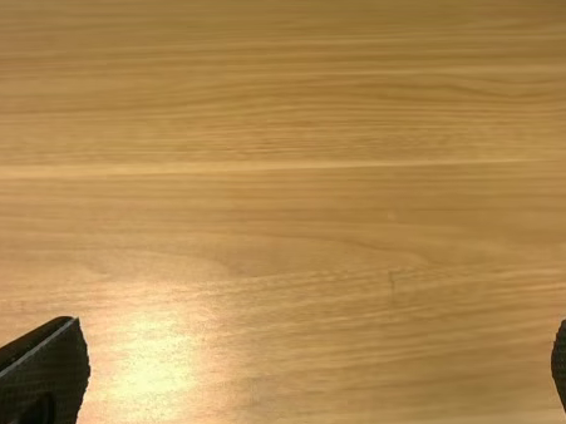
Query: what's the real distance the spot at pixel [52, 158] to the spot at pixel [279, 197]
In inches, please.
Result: 5.8 in
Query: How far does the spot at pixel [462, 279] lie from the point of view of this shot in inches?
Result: 9.8 in
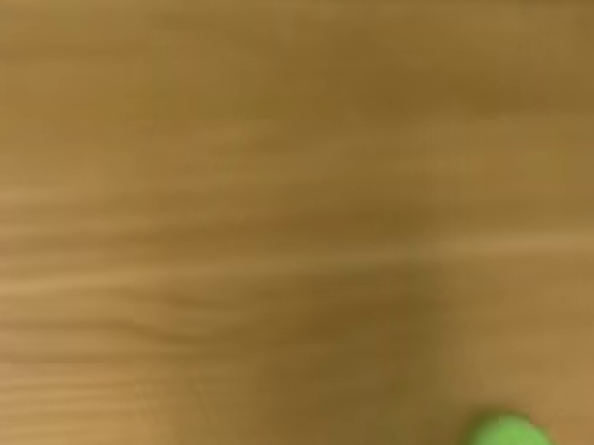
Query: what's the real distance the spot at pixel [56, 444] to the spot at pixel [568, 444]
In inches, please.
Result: 11.0 in
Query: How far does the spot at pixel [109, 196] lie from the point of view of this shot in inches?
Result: 15.8 in
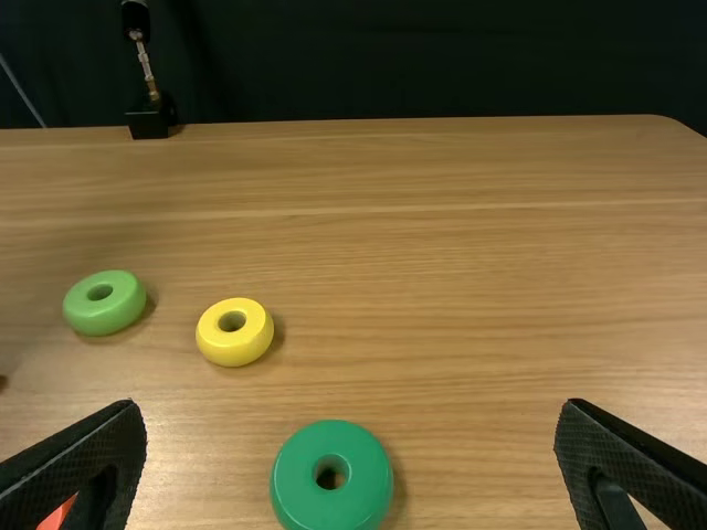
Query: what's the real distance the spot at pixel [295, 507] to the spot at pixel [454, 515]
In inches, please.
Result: 3.0 in
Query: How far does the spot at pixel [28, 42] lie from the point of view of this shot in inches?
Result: 23.7 in
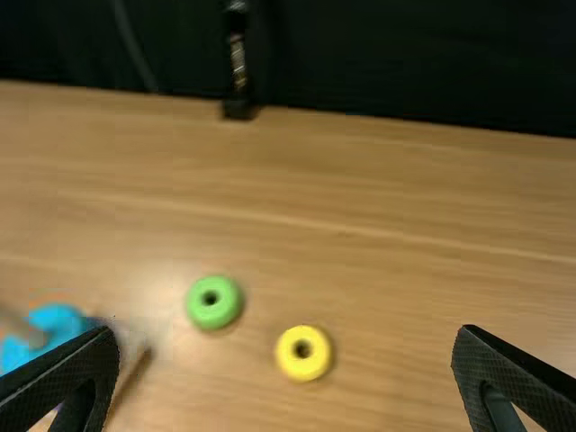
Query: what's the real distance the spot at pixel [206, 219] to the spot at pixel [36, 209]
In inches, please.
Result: 9.1 in
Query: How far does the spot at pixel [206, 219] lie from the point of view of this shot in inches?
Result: 17.2 in
